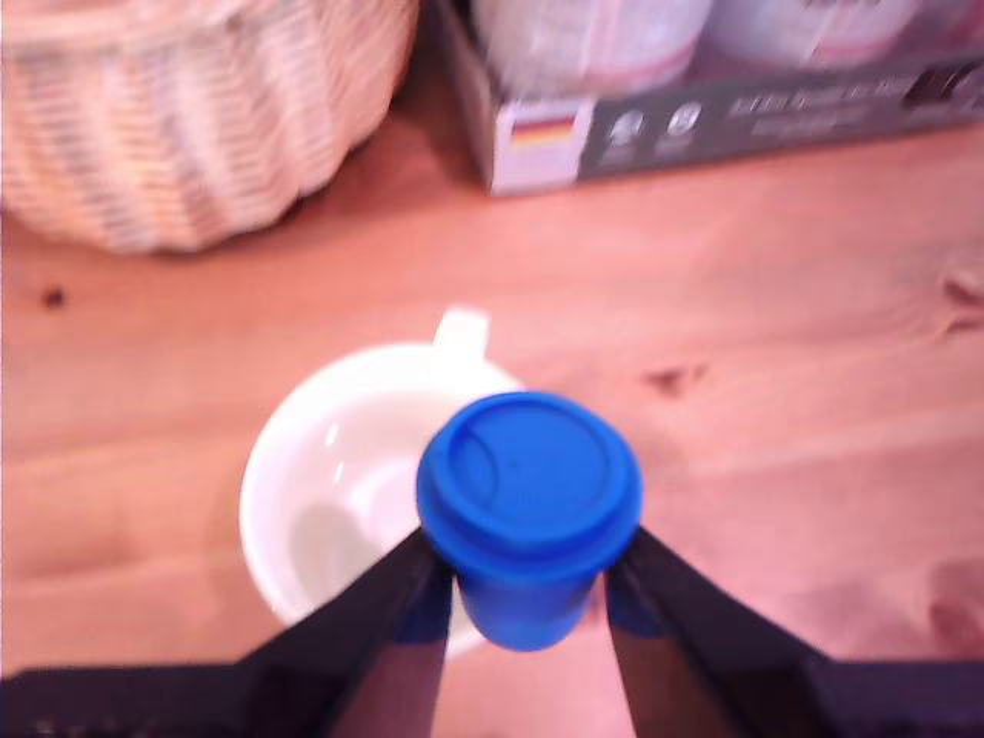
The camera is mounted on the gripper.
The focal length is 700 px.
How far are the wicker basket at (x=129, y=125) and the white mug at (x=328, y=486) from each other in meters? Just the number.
0.129

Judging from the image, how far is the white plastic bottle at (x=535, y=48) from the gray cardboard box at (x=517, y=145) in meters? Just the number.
0.039

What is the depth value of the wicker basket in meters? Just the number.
0.219

